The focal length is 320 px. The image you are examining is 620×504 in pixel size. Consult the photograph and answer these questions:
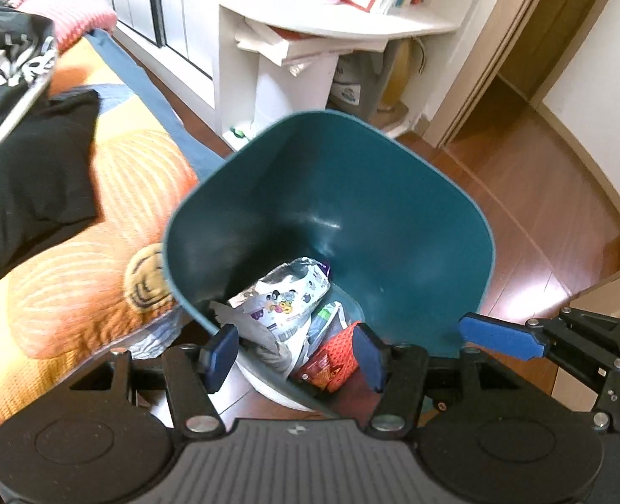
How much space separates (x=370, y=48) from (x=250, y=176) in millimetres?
501

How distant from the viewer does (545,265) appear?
84.1 cm

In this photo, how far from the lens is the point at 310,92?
65.3cm

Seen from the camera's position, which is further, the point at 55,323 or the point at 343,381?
the point at 343,381

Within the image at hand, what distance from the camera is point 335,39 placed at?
499mm

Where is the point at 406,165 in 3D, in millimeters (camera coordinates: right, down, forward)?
(91, -81, 282)

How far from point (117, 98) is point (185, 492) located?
42.3cm

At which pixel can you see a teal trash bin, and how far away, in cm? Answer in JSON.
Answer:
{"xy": [384, 202], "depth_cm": 33.4}

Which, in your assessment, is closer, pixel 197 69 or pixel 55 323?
pixel 55 323

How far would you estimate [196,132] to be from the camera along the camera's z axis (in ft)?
2.71

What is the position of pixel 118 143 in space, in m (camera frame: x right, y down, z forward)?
(-0.206, -0.119, 0.283)

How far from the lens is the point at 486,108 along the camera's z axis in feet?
3.95

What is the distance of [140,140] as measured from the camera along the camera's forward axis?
0.29 m

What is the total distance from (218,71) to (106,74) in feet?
1.10

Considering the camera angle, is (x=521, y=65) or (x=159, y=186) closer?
(x=159, y=186)

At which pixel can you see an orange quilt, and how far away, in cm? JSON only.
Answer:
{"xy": [101, 211], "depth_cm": 25.0}

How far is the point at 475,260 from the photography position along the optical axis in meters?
0.26

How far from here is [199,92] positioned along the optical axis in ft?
2.51

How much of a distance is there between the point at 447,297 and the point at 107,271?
12.49 inches

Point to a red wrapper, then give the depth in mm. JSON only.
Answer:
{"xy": [333, 362], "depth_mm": 409}
